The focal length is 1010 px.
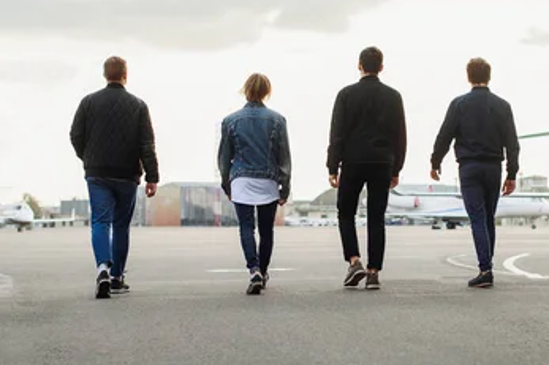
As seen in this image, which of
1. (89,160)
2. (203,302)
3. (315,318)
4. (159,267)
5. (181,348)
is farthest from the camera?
(159,267)

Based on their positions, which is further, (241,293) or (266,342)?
(241,293)

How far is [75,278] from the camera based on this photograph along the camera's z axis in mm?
10256

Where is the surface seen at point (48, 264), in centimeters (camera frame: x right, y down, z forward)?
(-305, 111, 1360)

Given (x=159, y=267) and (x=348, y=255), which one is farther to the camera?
(x=159, y=267)

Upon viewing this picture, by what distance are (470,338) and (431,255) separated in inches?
462

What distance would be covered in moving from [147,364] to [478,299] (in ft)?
11.8

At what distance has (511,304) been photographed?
21.9 ft

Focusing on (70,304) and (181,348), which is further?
(70,304)

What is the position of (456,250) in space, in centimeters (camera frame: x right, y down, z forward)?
(342, 128, 1884)

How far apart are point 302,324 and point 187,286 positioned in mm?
3366

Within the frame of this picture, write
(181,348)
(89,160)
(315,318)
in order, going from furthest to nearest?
(89,160)
(315,318)
(181,348)

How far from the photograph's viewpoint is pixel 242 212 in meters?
8.63

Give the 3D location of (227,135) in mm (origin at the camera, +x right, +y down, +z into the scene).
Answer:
(-406, -405, 8688)

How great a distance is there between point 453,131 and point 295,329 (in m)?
4.34

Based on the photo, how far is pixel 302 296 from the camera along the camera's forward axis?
7612mm

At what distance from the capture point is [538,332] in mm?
5009

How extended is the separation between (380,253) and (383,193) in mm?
526

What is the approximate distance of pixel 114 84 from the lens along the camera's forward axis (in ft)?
28.4

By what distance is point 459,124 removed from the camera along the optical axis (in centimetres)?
915

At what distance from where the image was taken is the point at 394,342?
4713mm

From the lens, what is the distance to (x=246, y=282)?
943 centimetres

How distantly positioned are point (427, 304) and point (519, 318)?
1087 millimetres
